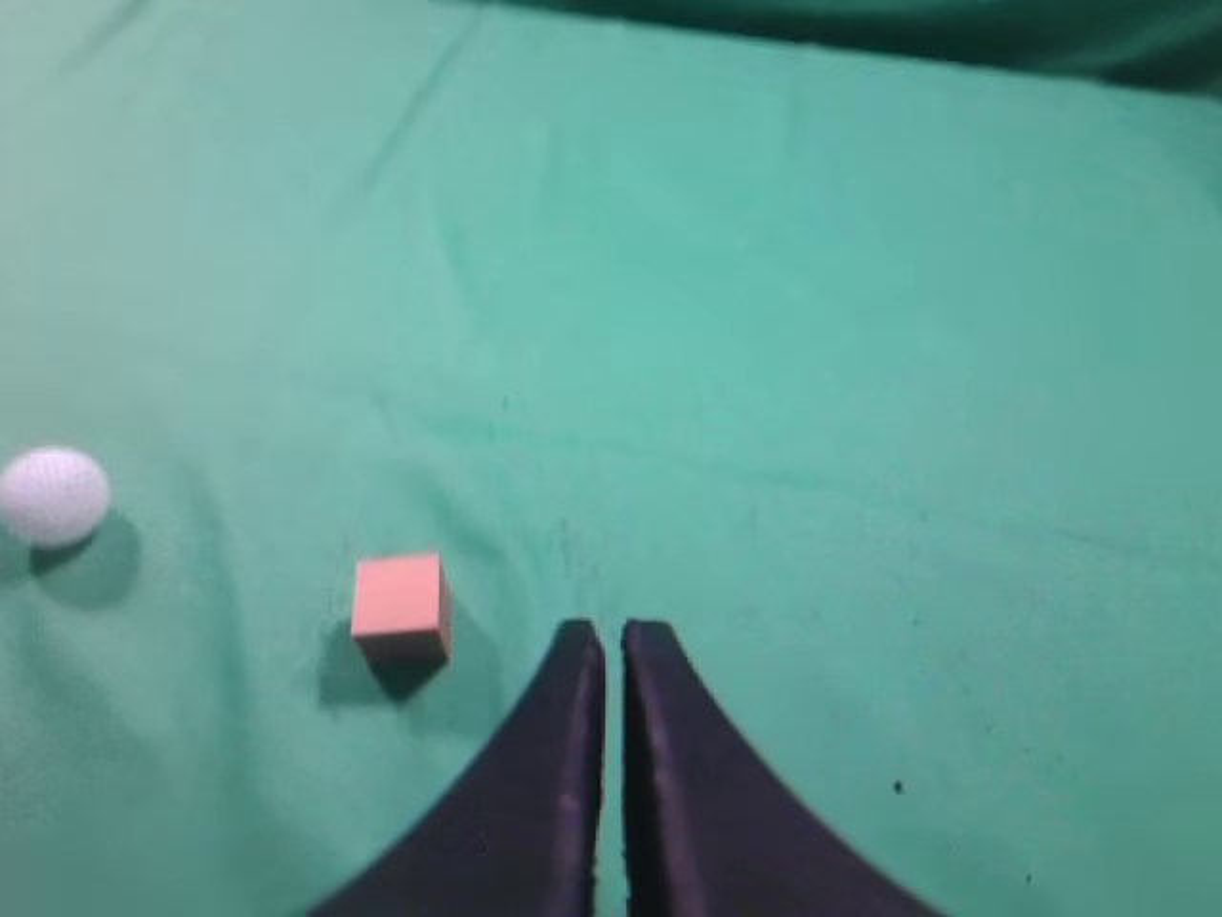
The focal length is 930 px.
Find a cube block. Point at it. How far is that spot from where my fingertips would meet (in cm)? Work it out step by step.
Where the fingertips would meet: at (606, 620), depth ≈ 12.1 cm
Cube block: at (400, 604), depth ≈ 31.5 cm
Forward = object depth - fingertip depth = 31.5 - 12.1 = 19.4 cm
Right of the fingertips ≈ -7.1 cm
Down from the fingertips ≈ 3.5 cm
Total distance = sqrt(forward^2 + right^2 + down^2) = sqrt(19.4^2 + (-7.1)^2 + 3.5^2) = 21.0 cm
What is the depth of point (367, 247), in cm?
45.4
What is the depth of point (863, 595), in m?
0.343
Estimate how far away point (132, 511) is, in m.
0.375
